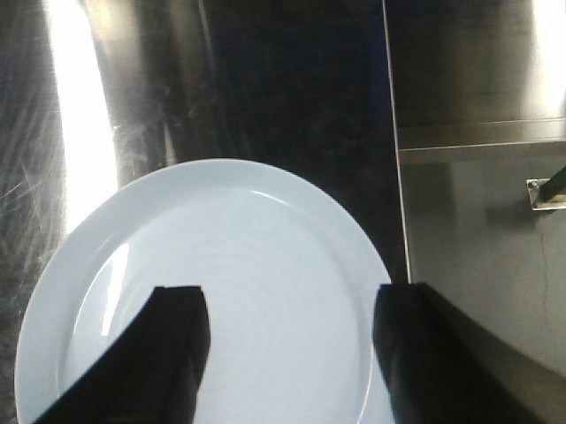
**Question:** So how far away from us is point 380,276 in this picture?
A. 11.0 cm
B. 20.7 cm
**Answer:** B.

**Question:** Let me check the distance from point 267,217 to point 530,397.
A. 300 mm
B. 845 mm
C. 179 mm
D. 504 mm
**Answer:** C.

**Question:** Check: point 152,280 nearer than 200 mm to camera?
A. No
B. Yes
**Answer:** A.

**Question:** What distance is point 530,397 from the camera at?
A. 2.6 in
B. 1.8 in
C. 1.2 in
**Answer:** A.

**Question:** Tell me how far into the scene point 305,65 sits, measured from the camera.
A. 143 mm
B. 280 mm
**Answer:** B.

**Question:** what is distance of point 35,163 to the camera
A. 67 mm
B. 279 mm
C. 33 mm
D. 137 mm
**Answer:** B.

